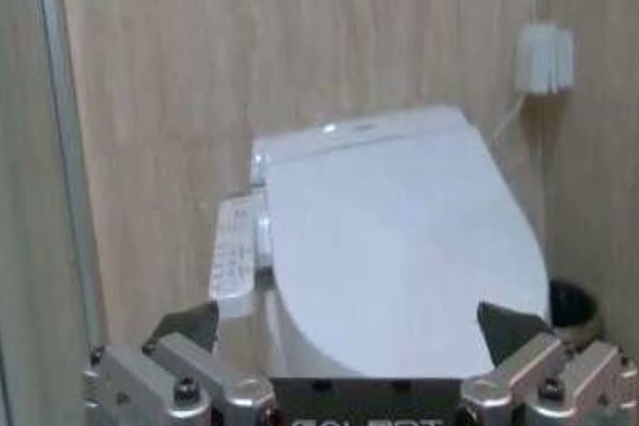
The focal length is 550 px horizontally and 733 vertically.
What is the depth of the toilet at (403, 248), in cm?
76.3
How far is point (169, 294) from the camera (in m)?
1.256
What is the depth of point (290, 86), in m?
1.247
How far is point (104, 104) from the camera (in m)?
1.202
